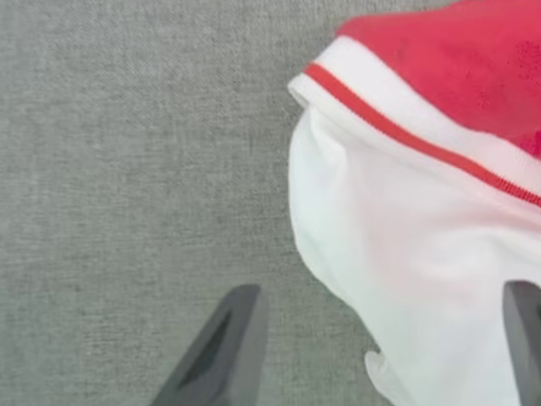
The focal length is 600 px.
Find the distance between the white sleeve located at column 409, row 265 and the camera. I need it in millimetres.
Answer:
142 millimetres.
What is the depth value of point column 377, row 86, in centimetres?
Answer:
13.7 centimetres.
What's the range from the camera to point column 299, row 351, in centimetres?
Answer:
17.7 centimetres.
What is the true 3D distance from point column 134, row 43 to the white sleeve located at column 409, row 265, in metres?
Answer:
0.116 metres.
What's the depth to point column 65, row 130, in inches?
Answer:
7.9 inches.
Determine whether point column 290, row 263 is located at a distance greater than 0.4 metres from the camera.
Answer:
No.
